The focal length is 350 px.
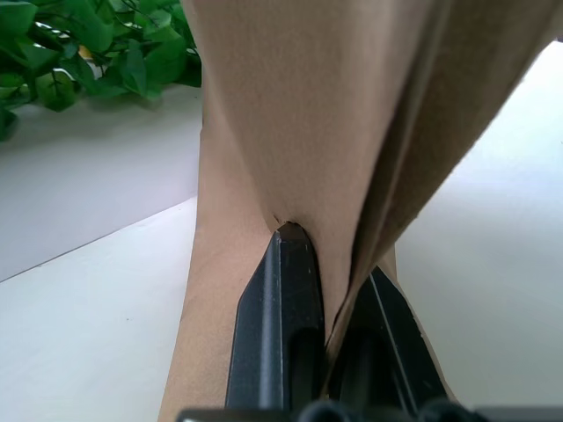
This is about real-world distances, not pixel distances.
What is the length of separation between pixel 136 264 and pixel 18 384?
0.06 metres

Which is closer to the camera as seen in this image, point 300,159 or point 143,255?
point 300,159

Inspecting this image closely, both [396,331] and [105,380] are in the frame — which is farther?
[105,380]

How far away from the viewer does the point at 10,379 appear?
12.6cm

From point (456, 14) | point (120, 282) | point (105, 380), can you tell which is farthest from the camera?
point (120, 282)

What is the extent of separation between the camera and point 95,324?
145 mm

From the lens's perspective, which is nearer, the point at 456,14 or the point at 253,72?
the point at 456,14

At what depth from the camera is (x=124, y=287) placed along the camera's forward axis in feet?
0.52

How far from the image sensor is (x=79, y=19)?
0.820 feet

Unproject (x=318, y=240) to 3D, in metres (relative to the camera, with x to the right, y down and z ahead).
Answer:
(0.007, 0.006, 0.075)

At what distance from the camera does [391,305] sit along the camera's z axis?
6.6 cm

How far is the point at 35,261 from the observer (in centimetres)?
16.8

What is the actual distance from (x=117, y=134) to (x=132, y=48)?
0.256 feet

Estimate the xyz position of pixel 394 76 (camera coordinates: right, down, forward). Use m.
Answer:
(0.019, -0.024, 0.060)

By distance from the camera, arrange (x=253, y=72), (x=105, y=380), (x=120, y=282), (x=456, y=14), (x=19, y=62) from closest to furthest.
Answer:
1. (x=456, y=14)
2. (x=253, y=72)
3. (x=105, y=380)
4. (x=120, y=282)
5. (x=19, y=62)

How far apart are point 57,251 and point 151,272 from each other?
54 mm

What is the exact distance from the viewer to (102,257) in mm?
173

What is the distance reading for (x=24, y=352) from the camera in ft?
0.44

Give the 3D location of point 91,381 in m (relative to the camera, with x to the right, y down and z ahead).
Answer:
(-0.072, 0.062, 0.127)

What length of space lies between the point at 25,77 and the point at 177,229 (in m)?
0.18

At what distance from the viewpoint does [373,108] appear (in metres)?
0.07

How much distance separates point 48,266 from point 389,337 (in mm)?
170
